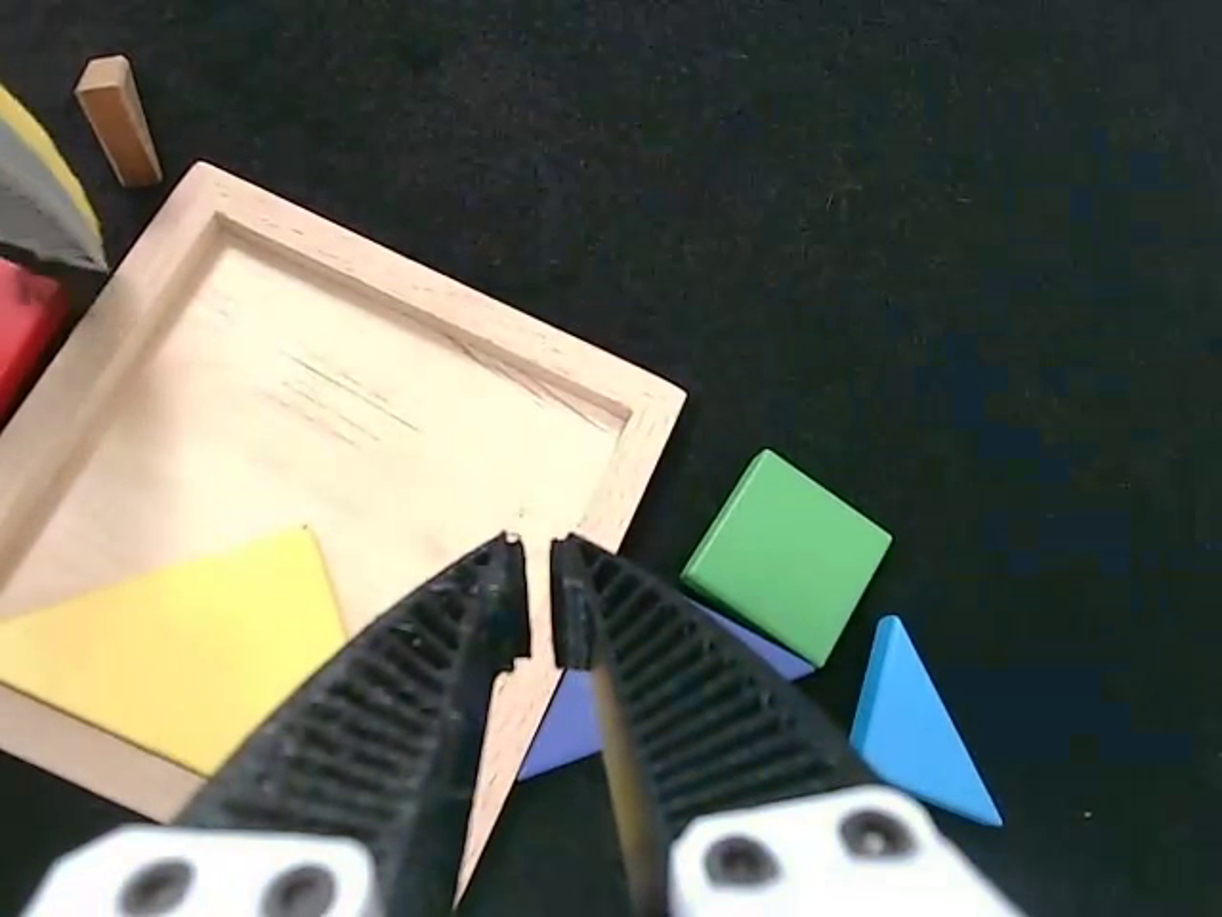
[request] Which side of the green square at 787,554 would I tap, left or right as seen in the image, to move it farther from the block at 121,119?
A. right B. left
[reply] B
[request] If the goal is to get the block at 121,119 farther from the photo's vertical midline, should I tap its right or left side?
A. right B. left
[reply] A
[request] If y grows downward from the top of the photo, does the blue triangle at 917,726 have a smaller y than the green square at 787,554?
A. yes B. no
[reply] B
